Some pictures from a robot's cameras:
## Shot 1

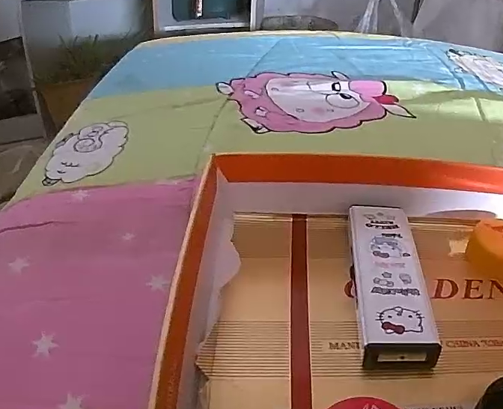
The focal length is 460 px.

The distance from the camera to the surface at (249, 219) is 203 mm.
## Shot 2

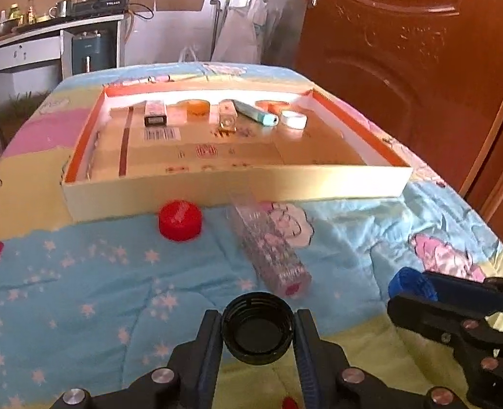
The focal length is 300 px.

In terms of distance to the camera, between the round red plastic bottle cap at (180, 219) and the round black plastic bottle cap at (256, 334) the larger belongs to the round red plastic bottle cap.
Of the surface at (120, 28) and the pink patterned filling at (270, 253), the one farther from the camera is the surface at (120, 28).
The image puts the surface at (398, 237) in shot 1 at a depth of 171 mm.
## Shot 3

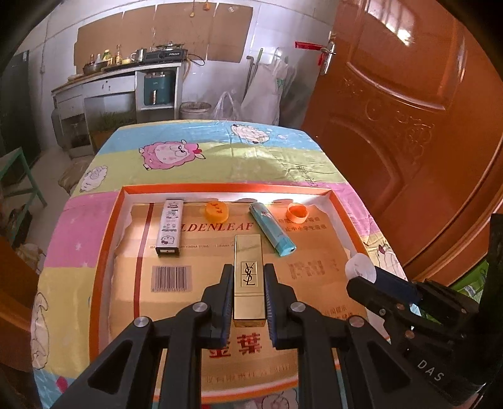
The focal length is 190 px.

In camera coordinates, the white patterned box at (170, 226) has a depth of 200 mm.
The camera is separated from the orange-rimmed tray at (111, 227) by 172 mm.
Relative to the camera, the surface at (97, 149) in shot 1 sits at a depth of 274 mm.
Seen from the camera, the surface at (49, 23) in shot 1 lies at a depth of 1568 mm.
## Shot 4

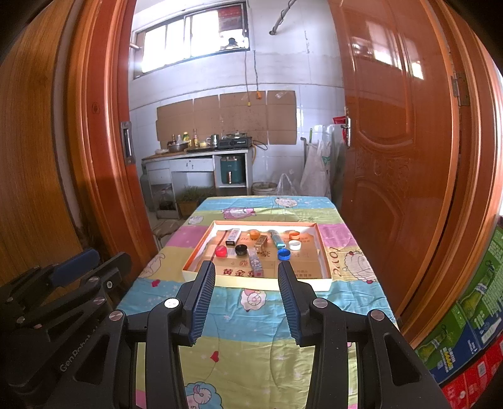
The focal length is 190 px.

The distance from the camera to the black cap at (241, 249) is 461 mm.
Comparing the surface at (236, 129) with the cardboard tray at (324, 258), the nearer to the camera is the cardboard tray at (324, 258).
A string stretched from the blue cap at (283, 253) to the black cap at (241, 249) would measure 102 mm.
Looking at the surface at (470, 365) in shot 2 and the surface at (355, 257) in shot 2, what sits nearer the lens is the surface at (470, 365) in shot 2.
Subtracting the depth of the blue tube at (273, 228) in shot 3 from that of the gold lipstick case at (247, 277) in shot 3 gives -115 mm.
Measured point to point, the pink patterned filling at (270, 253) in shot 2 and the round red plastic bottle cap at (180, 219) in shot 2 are 63 mm apart.
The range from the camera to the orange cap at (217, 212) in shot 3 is 231 mm.
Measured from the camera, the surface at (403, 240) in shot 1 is 170 mm away.
